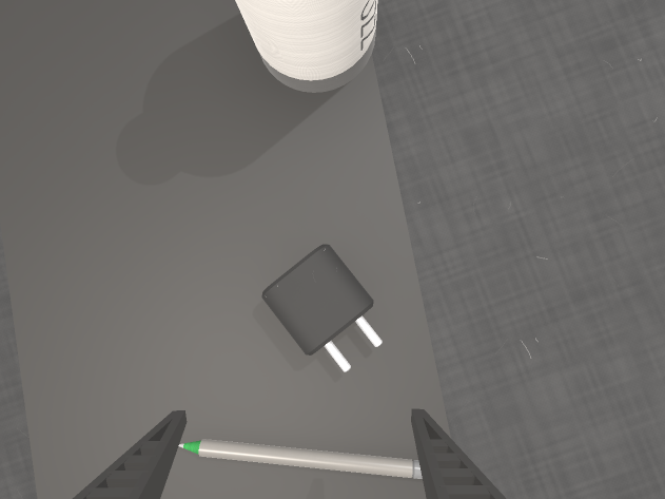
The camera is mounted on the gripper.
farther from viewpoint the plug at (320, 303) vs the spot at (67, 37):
spot at (67, 37)
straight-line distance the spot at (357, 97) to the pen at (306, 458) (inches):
7.2
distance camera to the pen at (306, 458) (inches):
8.8
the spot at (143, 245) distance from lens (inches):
9.6
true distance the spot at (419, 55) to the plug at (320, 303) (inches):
5.5
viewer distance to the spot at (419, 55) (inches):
9.6
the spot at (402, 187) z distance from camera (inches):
9.4
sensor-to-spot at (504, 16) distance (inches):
9.5
